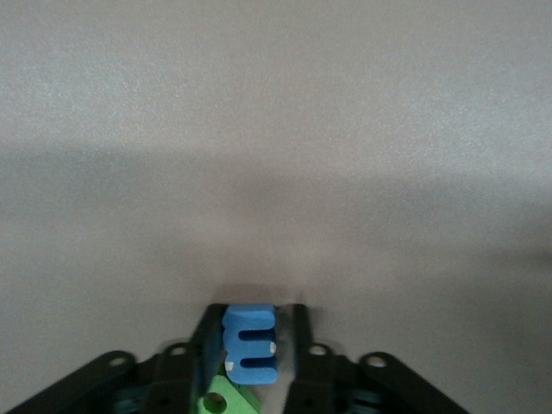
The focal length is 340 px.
estimated width of the blue foam letter (meters)	0.023
est. length of the blue foam letter (meters)	0.036
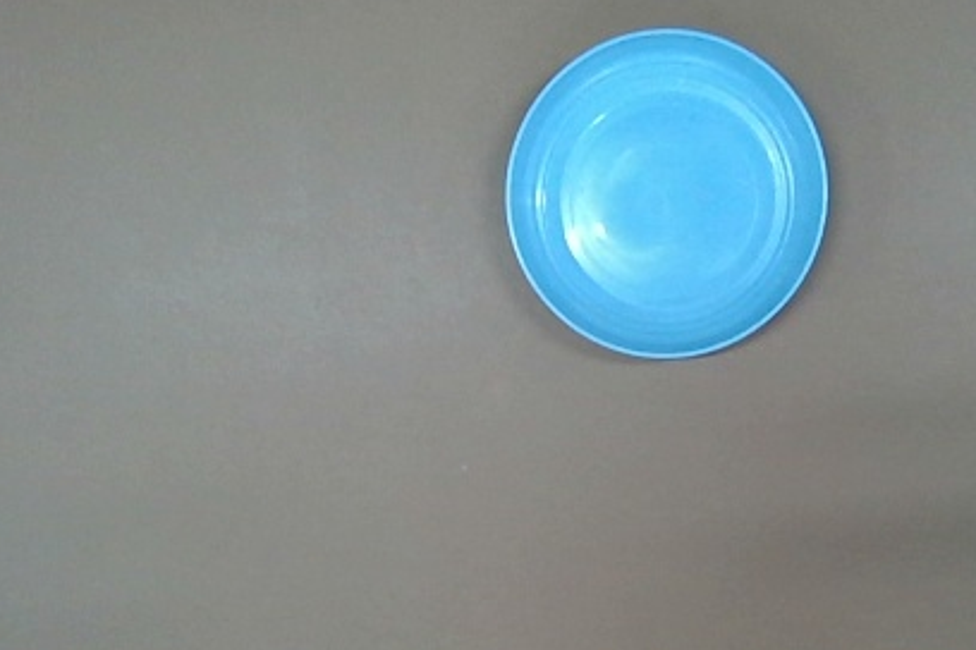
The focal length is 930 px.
estimated width of the blue plate (meters)	0.200
